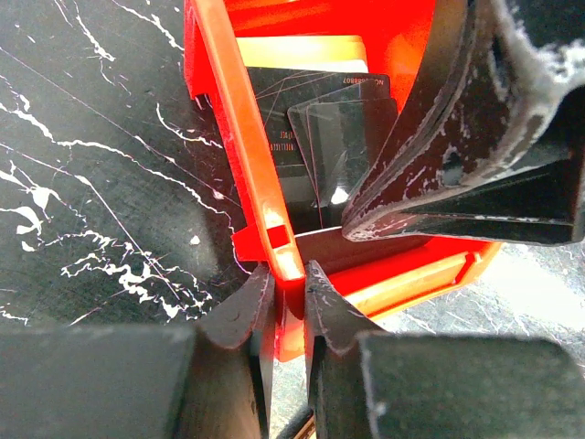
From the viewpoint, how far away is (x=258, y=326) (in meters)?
0.082

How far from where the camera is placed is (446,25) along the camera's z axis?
74mm

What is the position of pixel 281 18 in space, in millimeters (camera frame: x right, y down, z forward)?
(-7, -111, 192)

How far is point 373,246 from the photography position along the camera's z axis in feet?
0.599

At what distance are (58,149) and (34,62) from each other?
0.045 m

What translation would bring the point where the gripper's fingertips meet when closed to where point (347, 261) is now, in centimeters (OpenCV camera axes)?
(2.9, 0.0, 3.2)

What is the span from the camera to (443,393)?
31 mm

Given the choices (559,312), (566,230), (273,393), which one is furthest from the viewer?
(559,312)

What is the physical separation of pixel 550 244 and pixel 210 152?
0.157 meters

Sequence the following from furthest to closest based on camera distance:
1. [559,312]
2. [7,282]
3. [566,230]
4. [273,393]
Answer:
[559,312]
[273,393]
[7,282]
[566,230]

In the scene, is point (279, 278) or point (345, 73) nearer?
point (279, 278)

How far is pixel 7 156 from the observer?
0.165 metres

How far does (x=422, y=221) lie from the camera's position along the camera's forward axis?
0.131 meters

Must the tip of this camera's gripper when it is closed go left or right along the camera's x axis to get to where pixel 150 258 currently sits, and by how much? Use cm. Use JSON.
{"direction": "left", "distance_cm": 7.0}

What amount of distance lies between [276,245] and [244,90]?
2.10 inches

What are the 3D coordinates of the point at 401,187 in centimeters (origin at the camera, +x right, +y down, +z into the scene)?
(3.2, -1.1, 10.6)

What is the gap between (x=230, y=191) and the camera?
194 mm

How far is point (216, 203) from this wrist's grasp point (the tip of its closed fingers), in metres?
0.065

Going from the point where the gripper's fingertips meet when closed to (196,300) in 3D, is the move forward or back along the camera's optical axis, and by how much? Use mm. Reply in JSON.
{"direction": "forward", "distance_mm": 33}

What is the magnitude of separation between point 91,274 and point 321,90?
0.146 metres

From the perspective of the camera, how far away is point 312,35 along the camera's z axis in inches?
8.01

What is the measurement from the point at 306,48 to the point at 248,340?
0.176 meters

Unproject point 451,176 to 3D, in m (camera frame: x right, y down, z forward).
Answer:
(0.036, -0.011, 0.082)

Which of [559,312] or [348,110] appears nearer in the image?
[348,110]

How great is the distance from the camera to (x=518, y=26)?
0.148ft

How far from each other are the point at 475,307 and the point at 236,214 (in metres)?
0.167

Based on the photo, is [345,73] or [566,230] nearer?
[566,230]
